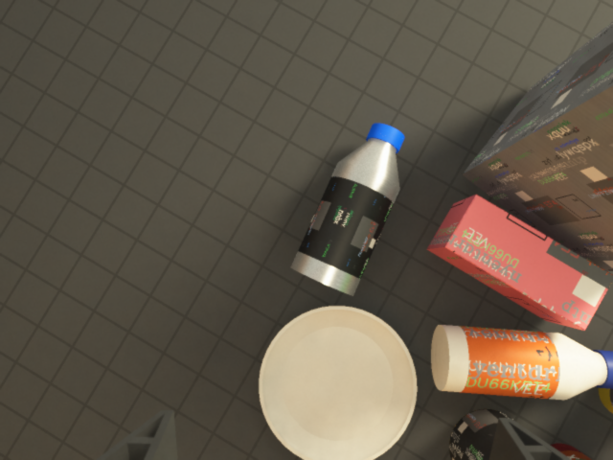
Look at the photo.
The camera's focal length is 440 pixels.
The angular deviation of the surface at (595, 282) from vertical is 90°.
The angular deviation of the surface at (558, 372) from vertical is 89°.
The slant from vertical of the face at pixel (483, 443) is 0°.
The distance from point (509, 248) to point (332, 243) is 14 centimeters.
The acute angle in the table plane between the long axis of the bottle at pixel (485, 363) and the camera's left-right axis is 4°.
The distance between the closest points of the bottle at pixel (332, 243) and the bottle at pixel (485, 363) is 8 centimeters.
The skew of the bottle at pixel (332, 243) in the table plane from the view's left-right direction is 66°.
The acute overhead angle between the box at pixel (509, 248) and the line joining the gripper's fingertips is 30°.
